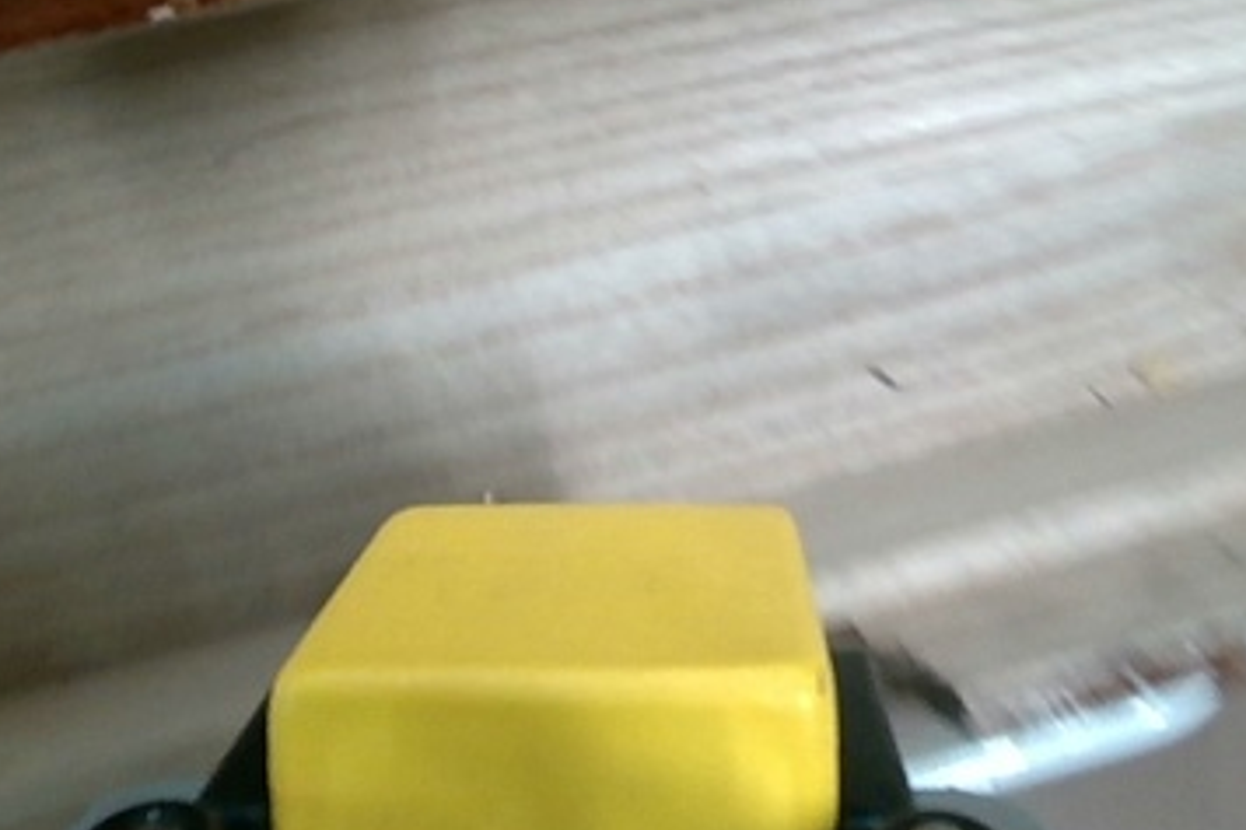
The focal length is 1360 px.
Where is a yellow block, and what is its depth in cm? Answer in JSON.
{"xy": [551, 723], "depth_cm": 11.7}
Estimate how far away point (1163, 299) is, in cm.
26.6
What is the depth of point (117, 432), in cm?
24.0
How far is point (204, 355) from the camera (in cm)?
24.0
